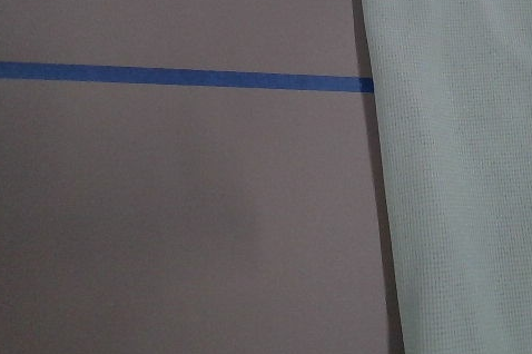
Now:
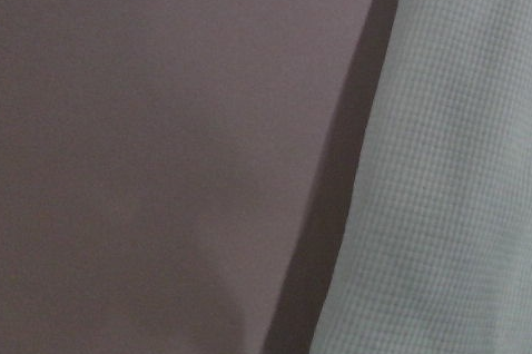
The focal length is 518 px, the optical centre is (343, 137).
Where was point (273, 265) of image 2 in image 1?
out of view
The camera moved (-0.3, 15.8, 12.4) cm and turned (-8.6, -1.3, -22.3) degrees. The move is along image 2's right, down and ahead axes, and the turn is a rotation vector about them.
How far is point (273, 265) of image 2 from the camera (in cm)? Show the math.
Match in image 1: out of view, so can't triangulate
Estimated depth ≈ 16.4 cm
